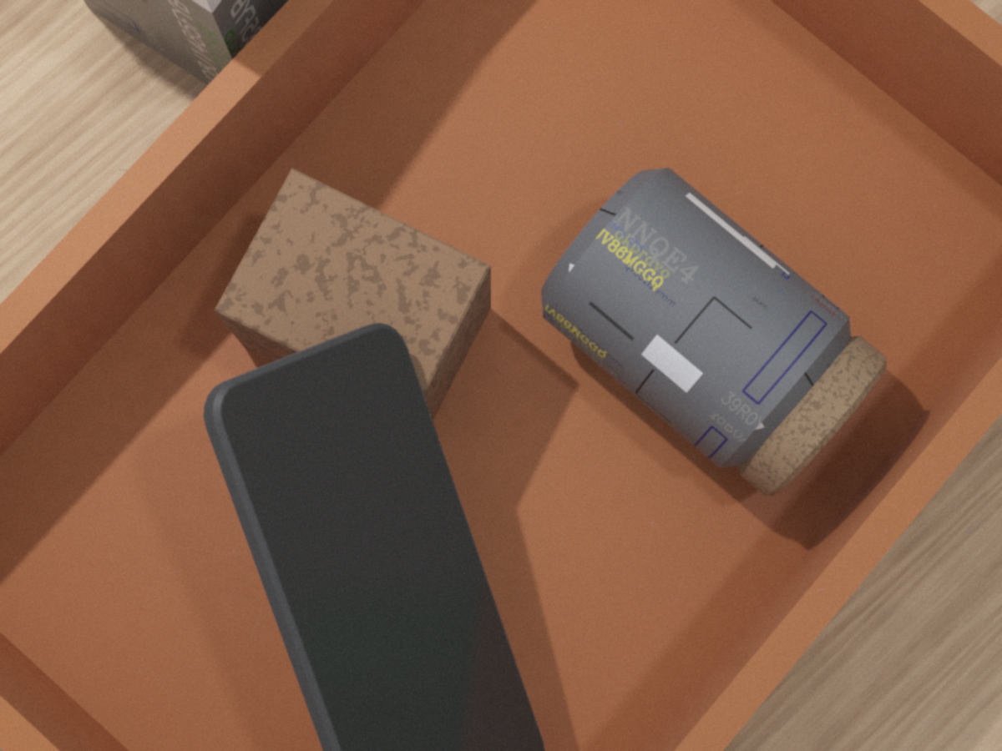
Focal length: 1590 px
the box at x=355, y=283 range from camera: 51cm.
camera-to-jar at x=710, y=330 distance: 51cm.
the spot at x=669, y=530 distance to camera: 56cm.
